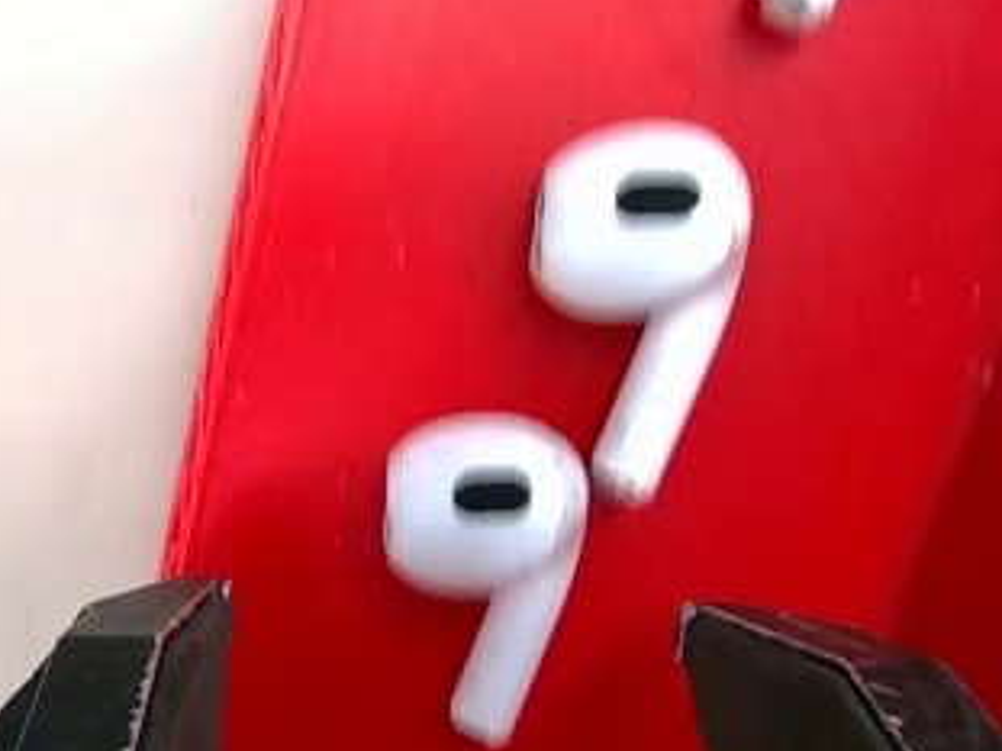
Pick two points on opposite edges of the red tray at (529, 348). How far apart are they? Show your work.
Actual span ≈ 6.9 cm
Edges: (228, 285), (965, 441)
Apparent span = √((965 − 228)² + (441 − 285)²) = 753 px
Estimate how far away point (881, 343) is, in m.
0.114
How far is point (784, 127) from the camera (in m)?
0.108
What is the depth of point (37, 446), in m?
0.114
